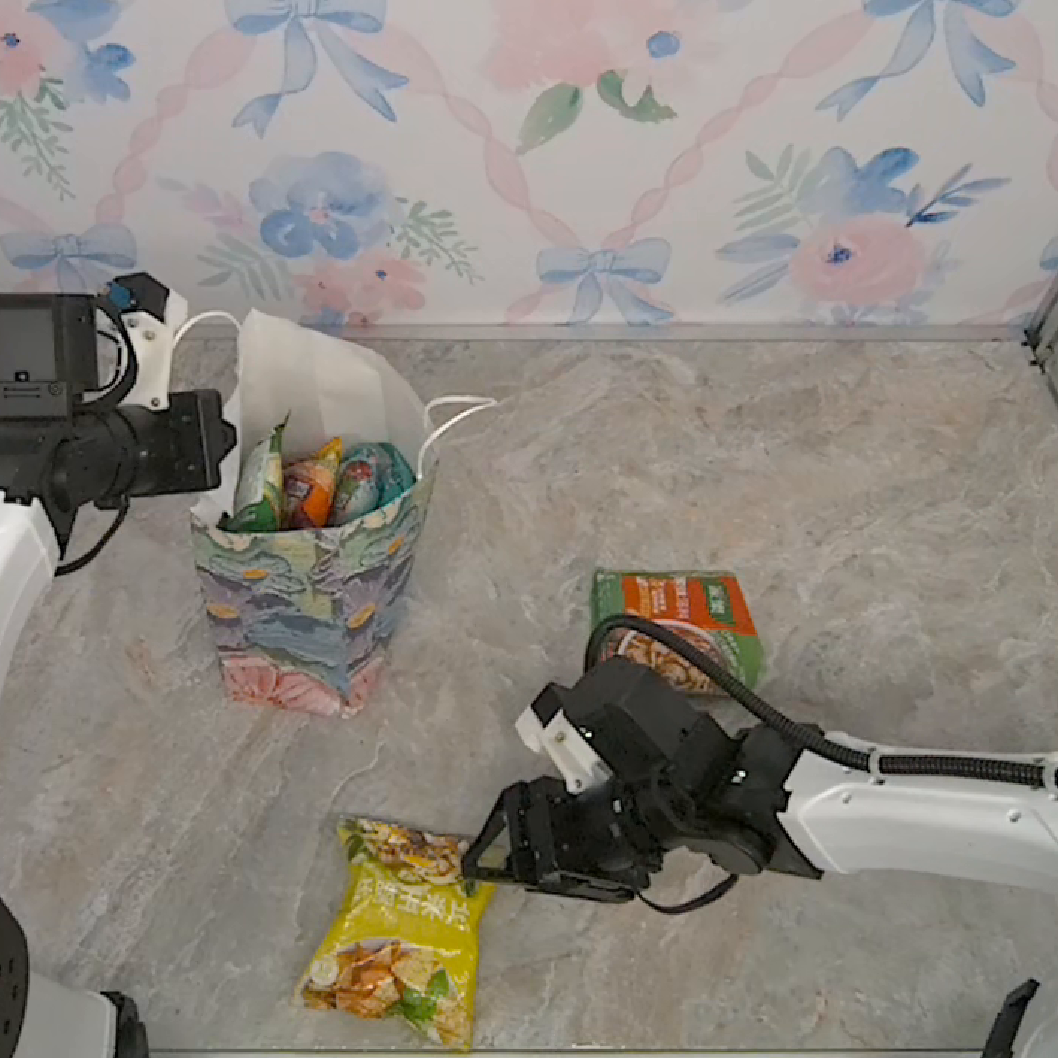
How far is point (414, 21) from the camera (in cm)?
99.3
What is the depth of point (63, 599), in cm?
102.1
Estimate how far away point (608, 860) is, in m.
0.740
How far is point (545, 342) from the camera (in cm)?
122.6
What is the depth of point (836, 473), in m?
1.124
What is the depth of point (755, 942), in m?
0.838
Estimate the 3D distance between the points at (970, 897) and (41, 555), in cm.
73.6
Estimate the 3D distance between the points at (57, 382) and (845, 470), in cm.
80.0
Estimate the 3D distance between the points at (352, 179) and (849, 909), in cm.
79.1
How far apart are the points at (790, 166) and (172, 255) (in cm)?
64.6
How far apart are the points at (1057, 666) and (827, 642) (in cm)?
19.7
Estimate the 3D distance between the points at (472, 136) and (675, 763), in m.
0.652
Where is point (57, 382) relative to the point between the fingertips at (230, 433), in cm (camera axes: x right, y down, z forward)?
-5.5, -2.5, -21.0
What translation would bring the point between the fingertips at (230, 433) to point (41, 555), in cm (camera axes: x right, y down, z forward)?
-4.0, 6.5, -27.5
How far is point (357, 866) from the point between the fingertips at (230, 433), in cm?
33.2
